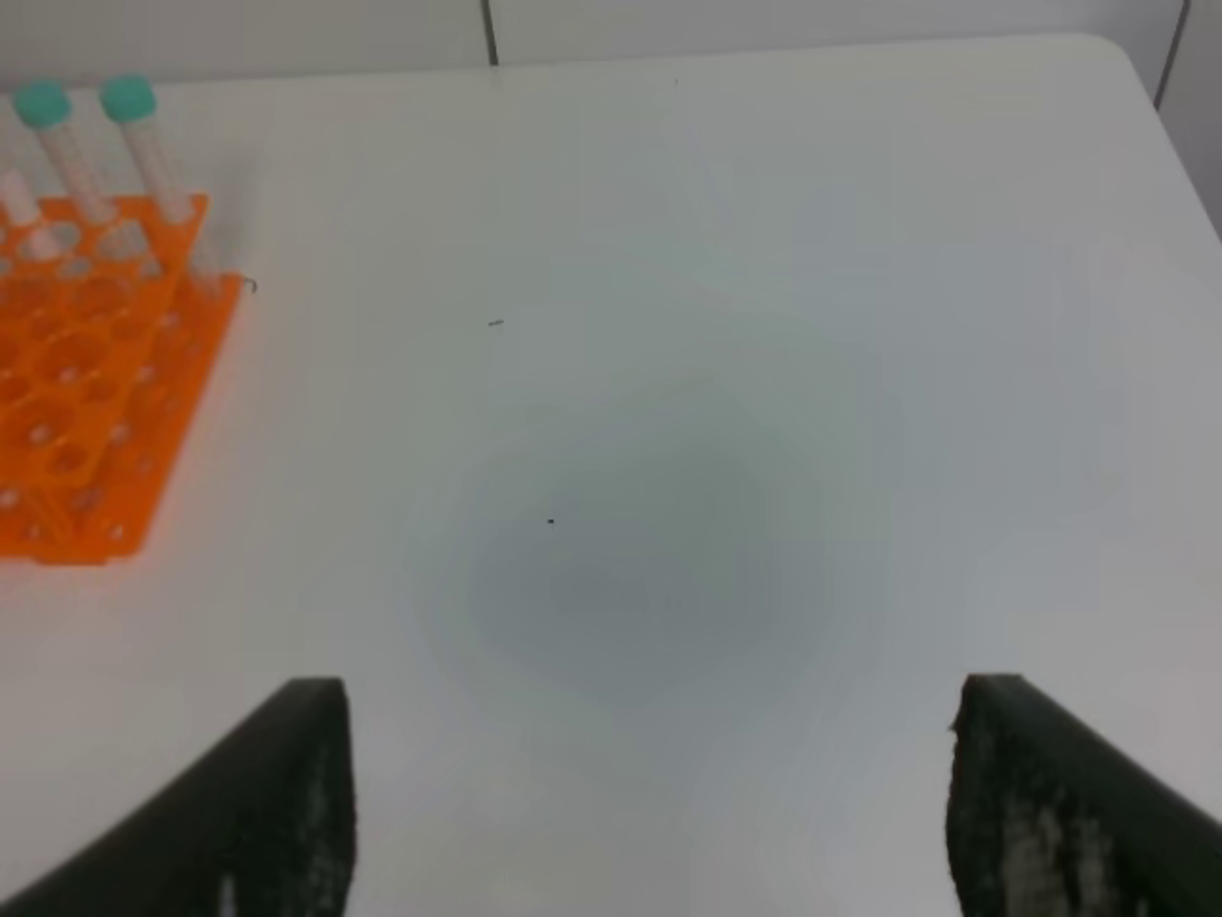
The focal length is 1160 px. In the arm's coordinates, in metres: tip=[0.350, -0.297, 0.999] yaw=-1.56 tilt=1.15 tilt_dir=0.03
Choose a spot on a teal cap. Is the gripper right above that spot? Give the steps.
Teal cap: pixel (128, 100)
Spot straight below the gripper: below the image
Offset right in the image ≈ -0.189 m
Offset up in the image ≈ 0.367 m
Image right, in the arm's axes = (cos(yaw), sin(yaw)) = (cos(-1.56), sin(-1.56)) = (0.011, -1.000)
Image up, in the arm's axes = (-sin(yaw), cos(yaw)) = (1.000, 0.011)
Move = offset right · image right + offset up · image up = -0.189 · (0.011, -1.000) + 0.367 · (1.000, 0.011) = (0.365, 0.193) m
Goal = tip + move = (0.350, -0.297) + (0.365, 0.193) = (0.715, -0.104) m
Length of the move = √(0.365² + 0.193²) = 0.413 m
Lined up (within 0.02 m)? 0.413 ≥ 0.02, so no
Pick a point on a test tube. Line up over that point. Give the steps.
Test tube: pixel (41, 104)
Spot straight below the gripper: below the image
Offset right in the image ≈ -0.223 m
Offset up in the image ≈ 0.364 m
Image right, in the arm's axes = (cos(yaw), sin(yaw)) = (cos(-1.56), sin(-1.56)) = (0.011, -1.000)
Image up, in the arm's axes = (-sin(yaw), cos(yaw)) = (1.000, 0.011)
Move = offset right · image right + offset up · image up = -0.223 · (0.011, -1.000) + 0.364 · (1.000, 0.011) = (0.362, 0.227) m
Goal = tip + move = (0.350, -0.297) + (0.362, 0.227) = (0.712, -0.070) m
Length of the move = √(0.362² + 0.227²) = 0.427 m
Lined up already (within 0.02 m)? 0.427 ≥ 0.02, so no
